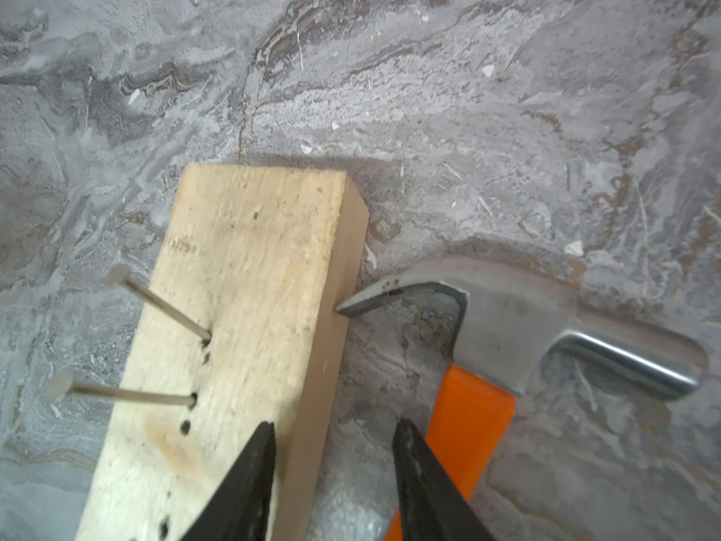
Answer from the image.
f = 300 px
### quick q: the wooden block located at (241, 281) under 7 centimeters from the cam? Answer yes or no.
no

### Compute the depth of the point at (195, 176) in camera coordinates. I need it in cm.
13.2 centimeters or so.

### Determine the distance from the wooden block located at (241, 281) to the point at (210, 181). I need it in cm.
Estimated: 4.7 centimeters.

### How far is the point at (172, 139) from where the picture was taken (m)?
Roughly 0.196 meters.

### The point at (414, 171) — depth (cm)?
About 14.9 centimeters.

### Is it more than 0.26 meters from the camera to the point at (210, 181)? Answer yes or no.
no

